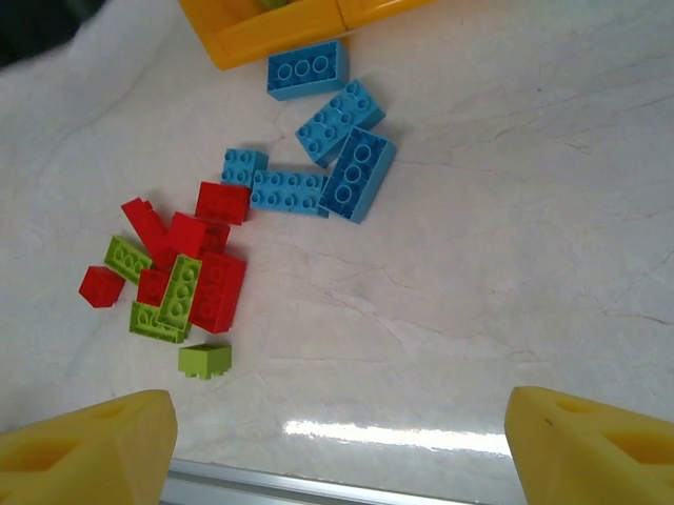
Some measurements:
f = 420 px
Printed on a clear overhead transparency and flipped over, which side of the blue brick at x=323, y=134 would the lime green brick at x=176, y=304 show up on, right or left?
Right.

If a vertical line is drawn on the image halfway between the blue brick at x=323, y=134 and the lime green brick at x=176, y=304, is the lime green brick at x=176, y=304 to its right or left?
Left.

